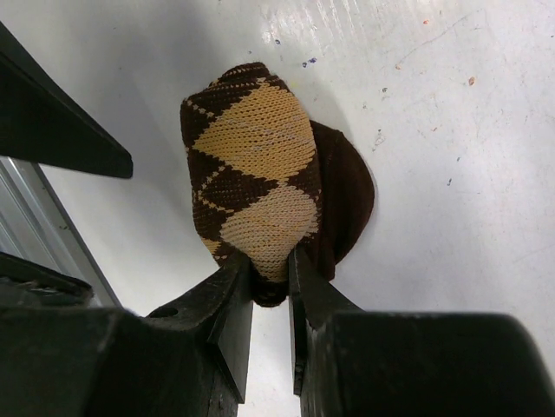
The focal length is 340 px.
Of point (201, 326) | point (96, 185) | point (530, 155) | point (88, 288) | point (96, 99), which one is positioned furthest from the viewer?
point (96, 185)

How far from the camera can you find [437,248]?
0.154 meters

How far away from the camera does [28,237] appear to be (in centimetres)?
23.6

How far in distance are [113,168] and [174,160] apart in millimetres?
42

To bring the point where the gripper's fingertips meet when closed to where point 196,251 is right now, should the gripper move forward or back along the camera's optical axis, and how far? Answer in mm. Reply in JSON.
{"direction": "forward", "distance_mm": 47}

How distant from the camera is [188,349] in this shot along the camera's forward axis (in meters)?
0.050

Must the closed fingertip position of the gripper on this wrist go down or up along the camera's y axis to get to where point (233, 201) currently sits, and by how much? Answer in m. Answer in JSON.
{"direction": "up", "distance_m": 0.021}

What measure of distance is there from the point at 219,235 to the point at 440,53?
0.355ft

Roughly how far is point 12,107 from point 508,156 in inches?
7.19

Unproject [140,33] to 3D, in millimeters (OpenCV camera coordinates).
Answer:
(-69, -83, 161)

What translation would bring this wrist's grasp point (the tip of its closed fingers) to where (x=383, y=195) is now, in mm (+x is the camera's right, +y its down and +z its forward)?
(50, -23, 4)

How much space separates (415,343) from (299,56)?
0.135 metres

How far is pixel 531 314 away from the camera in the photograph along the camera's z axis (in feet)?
0.497

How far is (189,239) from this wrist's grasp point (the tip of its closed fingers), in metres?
0.067

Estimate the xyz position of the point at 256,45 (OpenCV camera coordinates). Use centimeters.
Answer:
(-1.2, -7.0, 14.7)

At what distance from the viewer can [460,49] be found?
12.6 cm

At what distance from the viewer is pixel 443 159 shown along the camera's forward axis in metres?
0.140

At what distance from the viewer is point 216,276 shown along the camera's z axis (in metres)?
0.103

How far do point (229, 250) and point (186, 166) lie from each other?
70mm

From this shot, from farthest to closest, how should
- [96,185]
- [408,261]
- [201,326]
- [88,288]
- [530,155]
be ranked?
[96,185] → [408,261] → [530,155] → [88,288] → [201,326]

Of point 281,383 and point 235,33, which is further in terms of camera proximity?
point 281,383

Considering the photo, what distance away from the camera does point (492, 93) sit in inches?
5.02

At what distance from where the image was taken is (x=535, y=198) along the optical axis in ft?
0.444

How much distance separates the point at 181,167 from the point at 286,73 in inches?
2.91

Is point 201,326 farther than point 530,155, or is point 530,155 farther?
point 530,155

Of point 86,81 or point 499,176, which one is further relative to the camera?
point 86,81

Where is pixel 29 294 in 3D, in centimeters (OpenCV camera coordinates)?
(-7.0, 2.4, 9.3)
